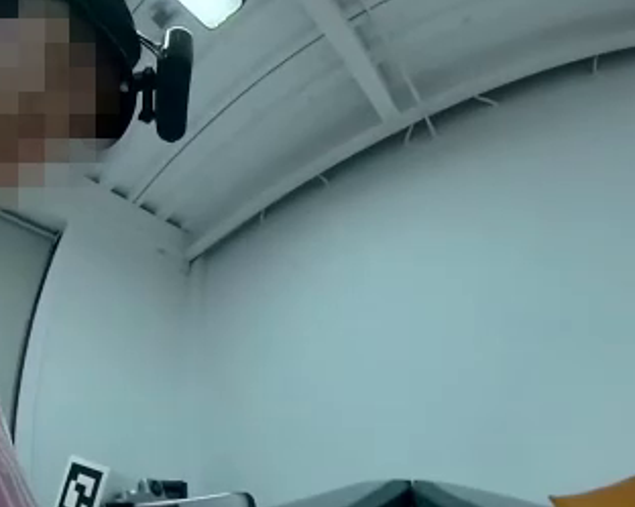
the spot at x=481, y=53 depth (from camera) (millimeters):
1389
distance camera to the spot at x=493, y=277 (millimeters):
1028
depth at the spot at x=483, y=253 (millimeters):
1104
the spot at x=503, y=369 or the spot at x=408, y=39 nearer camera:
spot at x=503, y=369
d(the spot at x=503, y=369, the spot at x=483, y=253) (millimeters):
477
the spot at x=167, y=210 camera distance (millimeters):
2275
